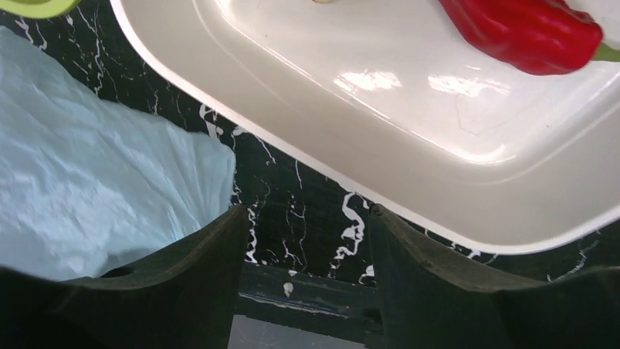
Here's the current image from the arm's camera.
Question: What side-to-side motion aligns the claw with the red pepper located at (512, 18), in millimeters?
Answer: right 127 millimeters

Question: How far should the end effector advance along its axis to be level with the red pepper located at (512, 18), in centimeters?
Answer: 10.7 centimeters

